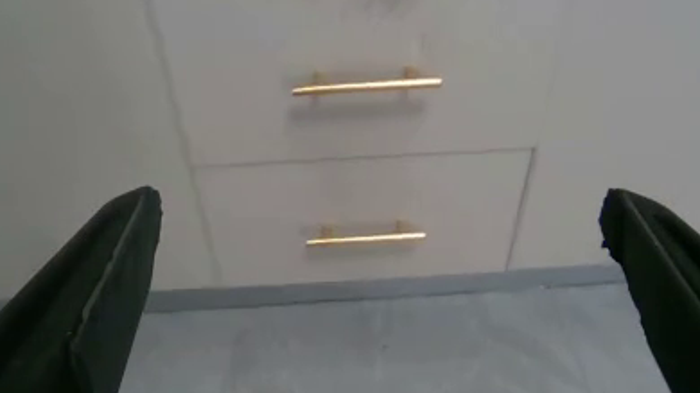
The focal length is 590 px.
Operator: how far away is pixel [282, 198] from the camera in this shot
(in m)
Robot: 0.728
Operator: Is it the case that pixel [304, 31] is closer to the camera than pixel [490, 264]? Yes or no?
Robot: Yes.
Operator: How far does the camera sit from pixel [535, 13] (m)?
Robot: 0.589
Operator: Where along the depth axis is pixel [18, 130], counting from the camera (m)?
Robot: 0.622
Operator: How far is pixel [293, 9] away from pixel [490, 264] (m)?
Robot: 0.485
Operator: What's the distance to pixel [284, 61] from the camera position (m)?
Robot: 0.601
